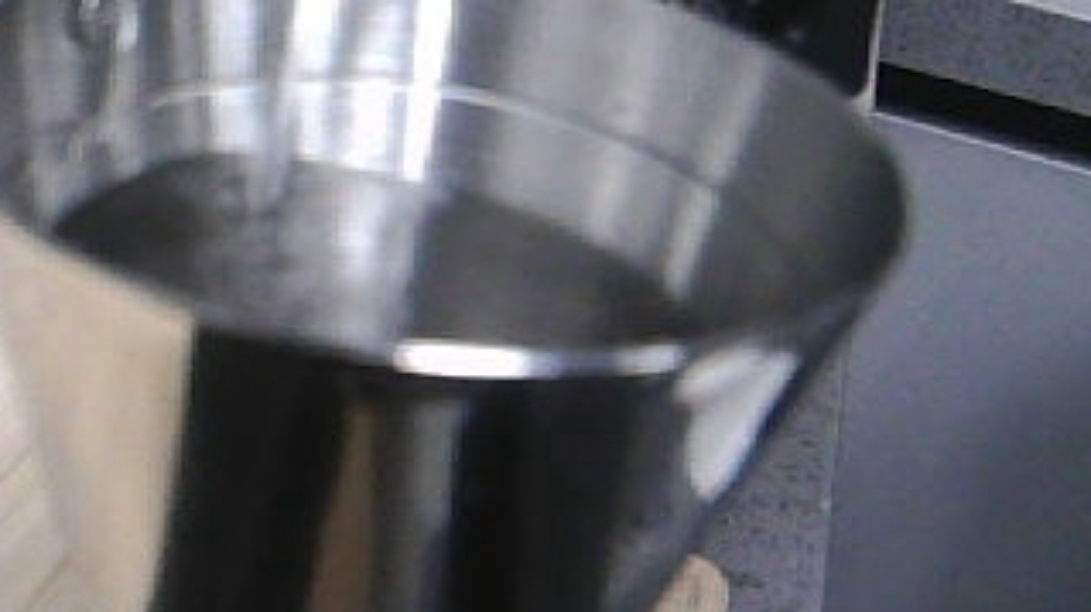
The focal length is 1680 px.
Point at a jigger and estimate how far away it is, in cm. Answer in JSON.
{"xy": [412, 271], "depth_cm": 9.8}
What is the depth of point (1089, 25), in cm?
62.3
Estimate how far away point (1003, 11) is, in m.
0.631
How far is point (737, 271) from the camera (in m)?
0.091
